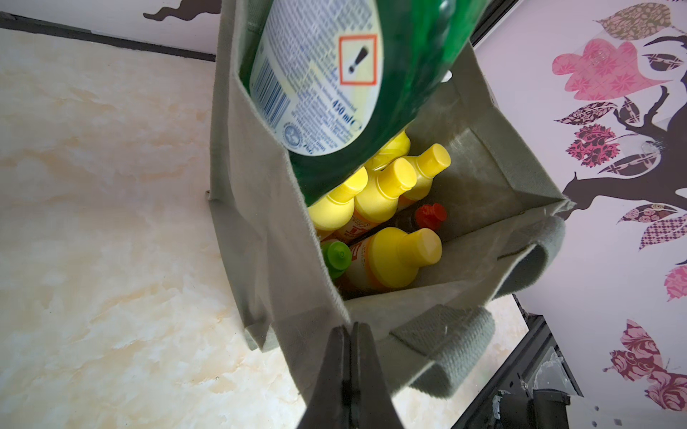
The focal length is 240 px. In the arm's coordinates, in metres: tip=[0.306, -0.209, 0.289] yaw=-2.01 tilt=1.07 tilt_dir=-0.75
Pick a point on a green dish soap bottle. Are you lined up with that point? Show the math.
Green dish soap bottle: pixel (335, 74)
Going straight down, the gripper lands at: (243, 348)
Error right in the picture ≈ -0.024 m, ignoring height (the point only appears right of the landing spot because of the viewpoint)
Error up in the picture ≈ 0.094 m
Picture right, in the arm's axes = (cos(yaw), sin(yaw)) = (cos(-2.01), sin(-2.01)) = (-0.425, -0.905)
Picture up, in the arm's axes = (-sin(yaw), cos(yaw)) = (0.905, -0.425)
Move = error right × picture right + error up × picture up = -0.024 × (-0.425, -0.905) + 0.094 × (0.905, -0.425) = (0.095, -0.018) m
Target = tip + move = (0.306, -0.209) + (0.095, -0.018) = (0.401, -0.227) m
Length of the move = √(0.095² + (-0.018)²) = 0.097 m
Lined up (within 0.02 m)? 0.097 ≥ 0.02, so no
